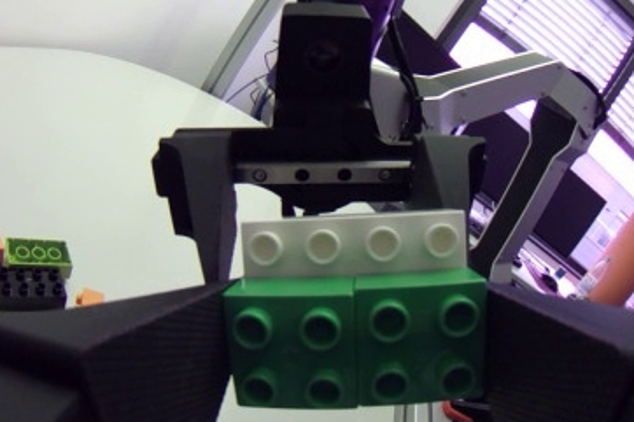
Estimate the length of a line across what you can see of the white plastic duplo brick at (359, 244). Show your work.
Real size ≈ 6.5 cm
Opposite edges: (244, 250), (466, 239)
Apparent size = √((466 - 244)² + (250 - 239)²) = 222 px
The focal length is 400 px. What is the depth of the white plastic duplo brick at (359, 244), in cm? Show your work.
Distance from the camera = focal length · real size / apparent size = 400 · 6.5 / 222 = 11.7 cm
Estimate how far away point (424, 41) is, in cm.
140.6
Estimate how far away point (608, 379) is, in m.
0.045
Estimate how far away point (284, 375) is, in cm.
9.6
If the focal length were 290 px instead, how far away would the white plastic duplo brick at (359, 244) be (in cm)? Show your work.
Distance from the camera = focal length · real size / apparent size = 290 · 6.5 / 222 = 8.5 cm
